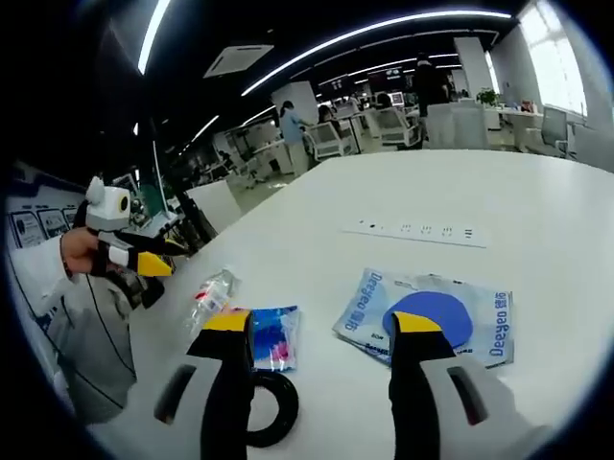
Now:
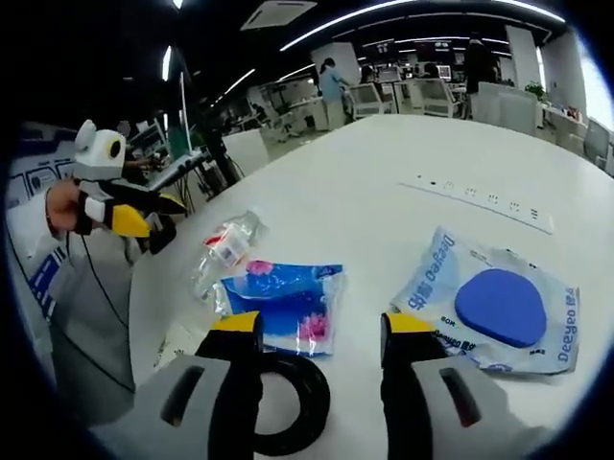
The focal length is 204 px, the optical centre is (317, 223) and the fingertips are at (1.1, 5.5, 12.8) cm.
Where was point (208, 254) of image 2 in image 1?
[197, 306]
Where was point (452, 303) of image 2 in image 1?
[380, 323]
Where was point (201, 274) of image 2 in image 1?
[195, 322]
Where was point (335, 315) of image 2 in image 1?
[294, 341]
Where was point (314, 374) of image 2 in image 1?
[285, 384]
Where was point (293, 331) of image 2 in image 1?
[267, 355]
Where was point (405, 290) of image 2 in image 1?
[341, 319]
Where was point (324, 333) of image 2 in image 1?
[288, 355]
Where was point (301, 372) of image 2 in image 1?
[277, 383]
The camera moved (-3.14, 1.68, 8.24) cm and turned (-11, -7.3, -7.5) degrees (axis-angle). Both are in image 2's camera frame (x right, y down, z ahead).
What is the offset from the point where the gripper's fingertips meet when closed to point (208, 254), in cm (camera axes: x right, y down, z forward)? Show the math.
Match in image 1: (197, 306)
Lens distortion: too large to triangulate
Depth by eye ≈ 24.3 cm
Right of the camera ≈ -14.7 cm
Down from the camera ≈ 4.1 cm
Offset = (right, down, depth) - fingertips = (-14.7, 4.1, 24.3) - (1.1, 5.5, 12.8) = (-15.8, -1.4, 11.5) cm
Between the fingers? no
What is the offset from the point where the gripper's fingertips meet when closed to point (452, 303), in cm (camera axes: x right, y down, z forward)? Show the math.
Match in image 1: (380, 323)
Lens distortion: too large to triangulate
Depth by eye ≈ 14.5 cm
Right of the camera ≈ 12.3 cm
Down from the camera ≈ 7.3 cm
Offset = (right, down, depth) - fingertips = (12.3, 7.3, 14.5) - (1.1, 5.5, 12.8) = (11.2, 1.8, 1.7) cm
Between the fingers? no
